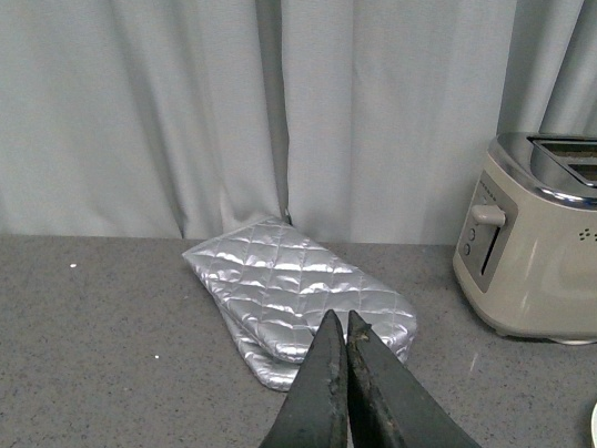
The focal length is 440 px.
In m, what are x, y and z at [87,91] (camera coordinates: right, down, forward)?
(-0.253, -0.158, 0.530)

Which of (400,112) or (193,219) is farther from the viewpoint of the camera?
(193,219)

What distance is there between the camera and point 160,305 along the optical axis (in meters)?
0.517

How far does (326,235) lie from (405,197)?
122 millimetres

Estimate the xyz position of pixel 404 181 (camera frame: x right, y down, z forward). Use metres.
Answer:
(0.142, -0.057, 0.598)

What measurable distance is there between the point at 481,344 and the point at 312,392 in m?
0.472

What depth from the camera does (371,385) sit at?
0.073 meters

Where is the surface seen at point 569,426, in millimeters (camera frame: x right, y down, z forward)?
(250, 186, 399)

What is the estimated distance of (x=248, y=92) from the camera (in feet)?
1.727

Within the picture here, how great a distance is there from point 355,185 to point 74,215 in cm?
39.7

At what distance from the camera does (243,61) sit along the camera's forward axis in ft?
1.661

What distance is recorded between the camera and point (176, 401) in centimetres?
40.4

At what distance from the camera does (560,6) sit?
1.588 feet

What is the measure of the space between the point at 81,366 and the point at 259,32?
1.345 feet

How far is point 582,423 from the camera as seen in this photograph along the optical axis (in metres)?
0.403

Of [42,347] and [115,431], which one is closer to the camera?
[115,431]

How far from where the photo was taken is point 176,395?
41.0 cm

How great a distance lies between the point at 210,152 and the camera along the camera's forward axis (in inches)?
23.21

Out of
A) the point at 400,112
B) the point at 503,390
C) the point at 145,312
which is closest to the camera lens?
the point at 503,390

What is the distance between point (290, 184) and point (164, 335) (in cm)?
24.8

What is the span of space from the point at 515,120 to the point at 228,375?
46.1cm

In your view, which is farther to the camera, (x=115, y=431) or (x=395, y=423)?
(x=115, y=431)

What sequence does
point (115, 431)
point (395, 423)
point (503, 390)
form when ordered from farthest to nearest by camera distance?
1. point (503, 390)
2. point (115, 431)
3. point (395, 423)
